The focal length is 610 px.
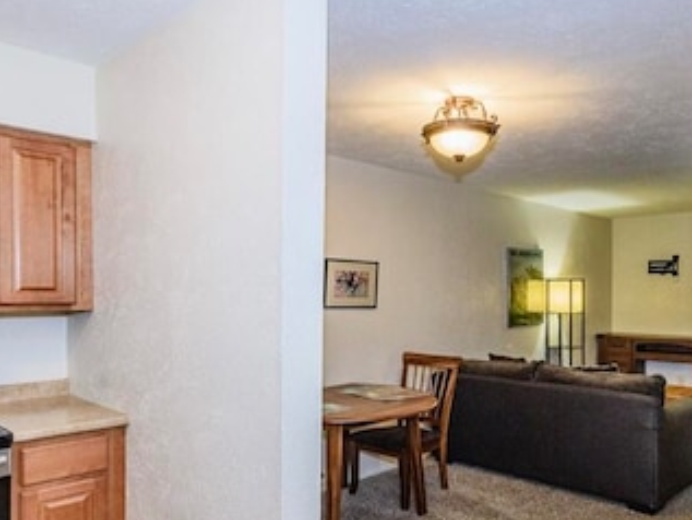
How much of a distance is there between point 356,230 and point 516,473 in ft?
6.92

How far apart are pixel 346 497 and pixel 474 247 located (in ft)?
8.44

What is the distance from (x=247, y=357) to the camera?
1.80 m

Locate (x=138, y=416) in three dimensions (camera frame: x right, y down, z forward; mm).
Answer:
(-749, 589, 2401)

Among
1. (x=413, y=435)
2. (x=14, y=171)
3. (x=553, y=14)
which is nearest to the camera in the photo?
(x=553, y=14)

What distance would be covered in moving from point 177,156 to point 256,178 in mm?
520

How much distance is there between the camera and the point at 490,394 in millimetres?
4259

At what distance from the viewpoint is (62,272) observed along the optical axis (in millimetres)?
2729

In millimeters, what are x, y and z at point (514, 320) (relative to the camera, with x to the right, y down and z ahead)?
(1717, 610, 5917)

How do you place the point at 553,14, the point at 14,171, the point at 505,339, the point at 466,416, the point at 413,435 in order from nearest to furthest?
the point at 553,14 < the point at 14,171 < the point at 413,435 < the point at 466,416 < the point at 505,339

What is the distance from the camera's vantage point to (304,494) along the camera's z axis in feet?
5.58

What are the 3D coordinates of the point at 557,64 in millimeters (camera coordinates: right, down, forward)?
(913, -833, 2528)

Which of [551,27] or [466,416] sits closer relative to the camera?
[551,27]

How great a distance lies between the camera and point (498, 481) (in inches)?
161

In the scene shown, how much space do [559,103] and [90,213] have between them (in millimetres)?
2255

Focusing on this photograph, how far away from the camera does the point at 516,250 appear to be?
5.93 m

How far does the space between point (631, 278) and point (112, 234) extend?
20.9 feet

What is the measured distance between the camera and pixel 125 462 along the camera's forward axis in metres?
2.46

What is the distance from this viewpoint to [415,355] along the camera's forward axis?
4.46 m

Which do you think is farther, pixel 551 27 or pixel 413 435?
pixel 413 435

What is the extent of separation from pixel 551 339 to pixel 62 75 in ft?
17.1

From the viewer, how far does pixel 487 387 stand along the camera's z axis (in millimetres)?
4279
